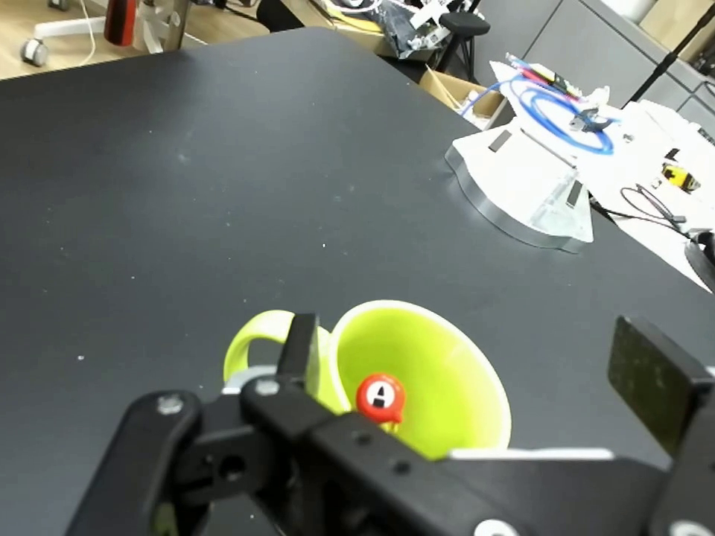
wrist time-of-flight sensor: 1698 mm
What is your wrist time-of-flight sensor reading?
1698 mm
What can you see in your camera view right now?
I see my black gripper at a lime-green mug with a small red object inside it, on a black table with cables and clutter in the background.
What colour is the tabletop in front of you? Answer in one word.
Black
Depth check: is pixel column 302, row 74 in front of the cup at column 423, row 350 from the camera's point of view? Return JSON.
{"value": false}
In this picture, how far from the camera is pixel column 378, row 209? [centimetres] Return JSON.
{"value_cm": 48.4}
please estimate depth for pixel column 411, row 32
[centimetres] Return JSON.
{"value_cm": 163.7}
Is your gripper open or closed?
It's open.
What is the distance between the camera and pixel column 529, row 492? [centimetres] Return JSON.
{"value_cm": 8.7}
